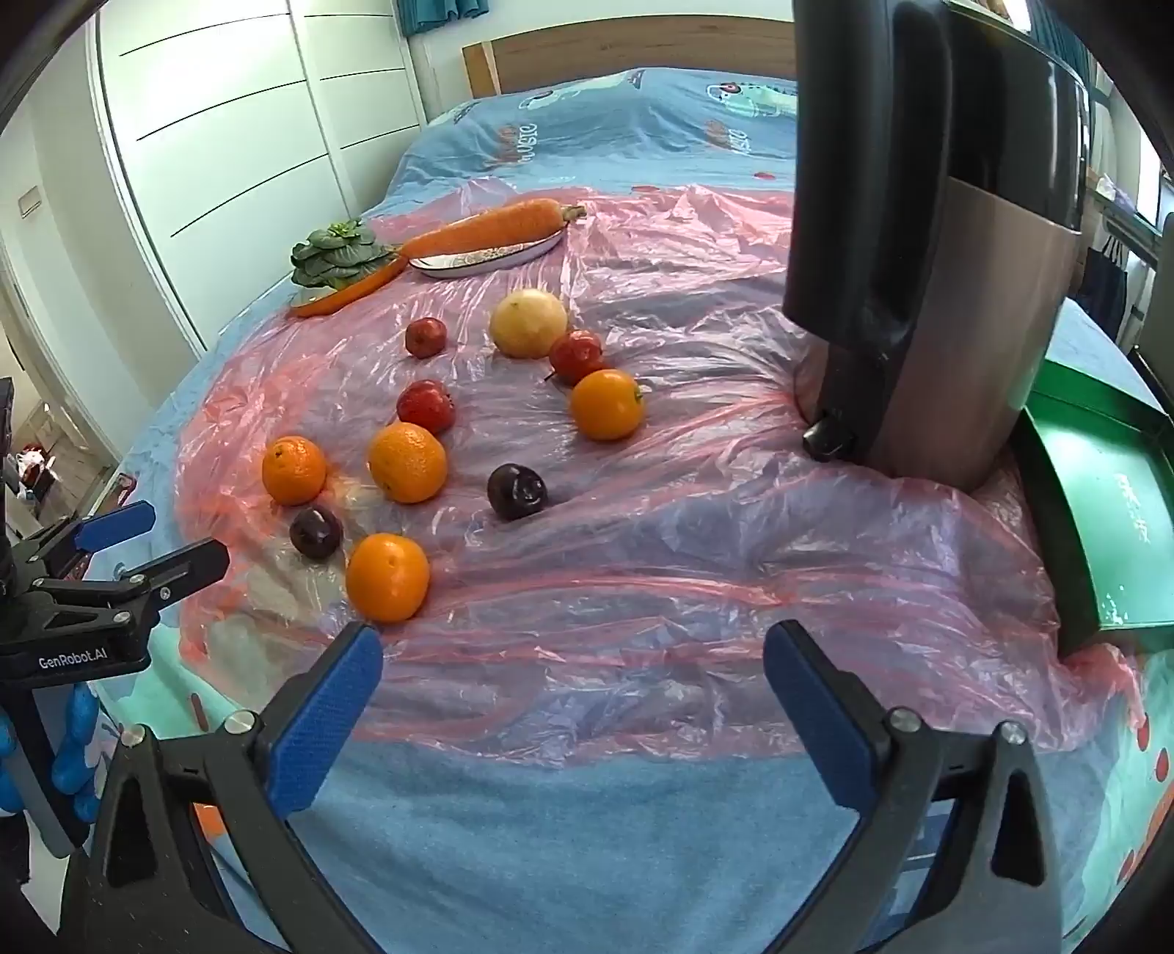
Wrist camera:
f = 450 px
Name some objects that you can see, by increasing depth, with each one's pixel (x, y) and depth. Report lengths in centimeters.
1. pink plastic sheet: [586, 600], 17.6 cm
2. orange fruit: [387, 575], 18.1 cm
3. orange fruit: [407, 462], 22.1 cm
4. orange fruit: [607, 404], 22.8 cm
5. orange fruit: [294, 467], 24.0 cm
6. red fruit: [427, 404], 25.4 cm
7. red fruit: [576, 354], 26.1 cm
8. yellow round fruit: [526, 323], 28.2 cm
9. red fruit: [425, 337], 31.0 cm
10. white plate: [483, 261], 40.0 cm
11. orange carrot: [535, 219], 42.2 cm
12. orange carrot: [329, 304], 43.9 cm
13. green leafy vegetable: [336, 256], 44.1 cm

